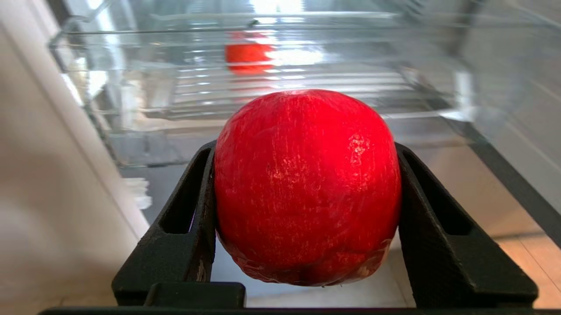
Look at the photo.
- Give me the depth of point [514, 253]. (Unit: centimetres)
= 113.5
- What is the distance between point [78, 67] and point [54, 24], measured point to point? (Unit: centimetres)
= 6.5
- Please report the distance between the lens and point [127, 243]. (Unit: centimetres)
= 81.3
- camera to point [78, 67] distance pls
(Unit: centimetres)
= 44.2
- Range to point [527, 262]? (Unit: centimetres)
= 110.9
